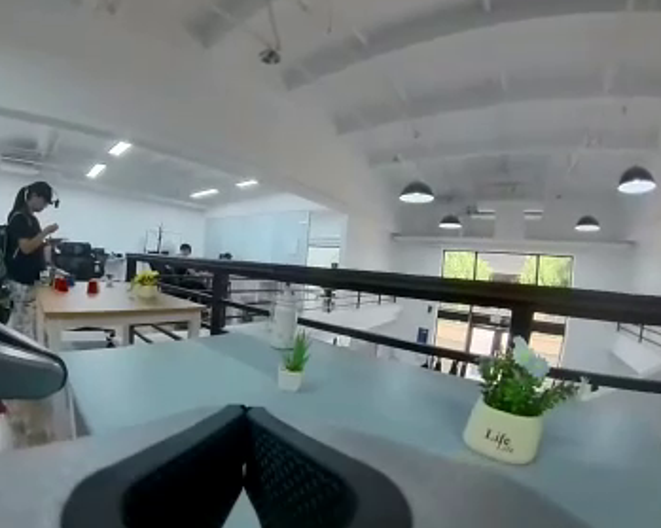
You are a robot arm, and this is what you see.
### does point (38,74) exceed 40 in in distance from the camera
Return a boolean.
True

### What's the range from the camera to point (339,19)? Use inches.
Roughly 109.7 in from the viewpoint.

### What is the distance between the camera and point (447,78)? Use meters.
Roughly 3.640 m from the viewpoint.

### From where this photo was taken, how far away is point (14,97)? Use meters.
1.254 m or so.

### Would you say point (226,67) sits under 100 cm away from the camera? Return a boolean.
False

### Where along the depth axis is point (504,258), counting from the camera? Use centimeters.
About 591.8 cm from the camera.

